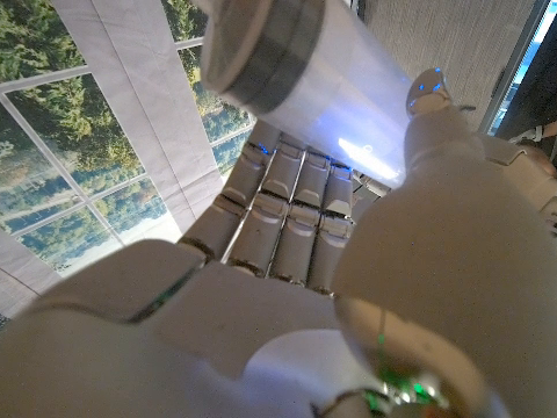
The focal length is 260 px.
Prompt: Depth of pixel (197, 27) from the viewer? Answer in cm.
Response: 55.2

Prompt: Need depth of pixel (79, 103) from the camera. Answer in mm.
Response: 499

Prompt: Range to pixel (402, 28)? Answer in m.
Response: 1.512

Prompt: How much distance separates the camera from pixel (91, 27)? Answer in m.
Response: 0.466

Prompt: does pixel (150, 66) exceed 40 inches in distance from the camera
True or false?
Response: false

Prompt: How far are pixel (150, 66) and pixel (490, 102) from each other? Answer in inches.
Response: 64.8

